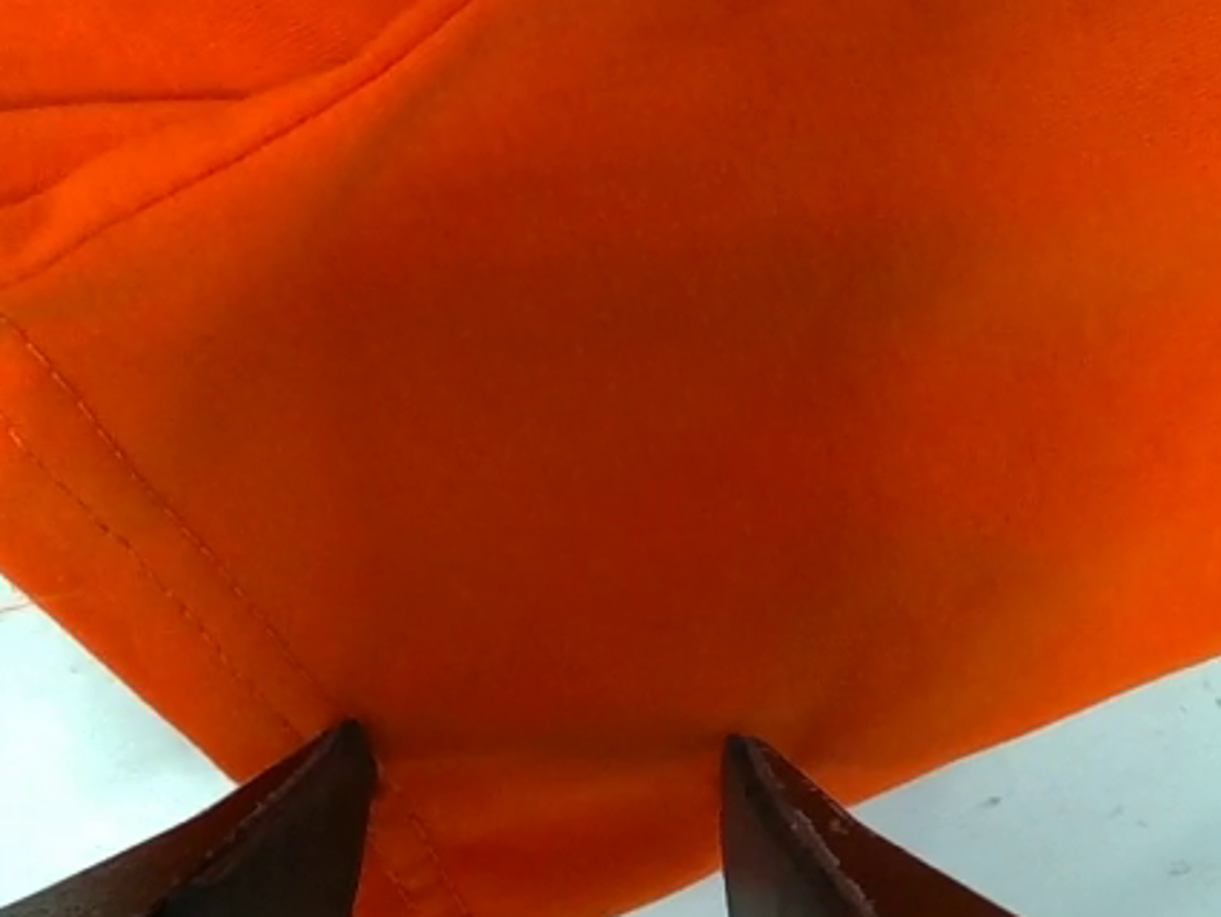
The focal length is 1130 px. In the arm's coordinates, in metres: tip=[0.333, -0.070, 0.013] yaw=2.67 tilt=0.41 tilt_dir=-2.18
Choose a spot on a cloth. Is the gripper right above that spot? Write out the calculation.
Cloth: pixel (566, 356)
Where the gripper would land: (538, 756)
Offset right in the picture ≈ 0.004 m
Offset up in the picture ≈ 0.055 m
Picture right, in the arm's axes = (cos(yaw), sin(yaw)) = (cos(2.67), sin(2.67)) = (-0.891, 0.454)
Picture up, in the arm's axes = (-sin(yaw), cos(yaw)) = (-0.454, -0.891)
Move = offset right × picture right + offset up × picture up = 0.004 × (-0.891, 0.454) + 0.055 × (-0.454, -0.891) = (-0.029, -0.047) m
New position = tip + move = (0.333, -0.070) + (-0.029, -0.047) = (0.304, -0.117) m
Distance to move = √((-0.029)² + (-0.047)²) = 0.055 m
Lined up (within 0.02 m)? 0.055 ≥ 0.02, so no
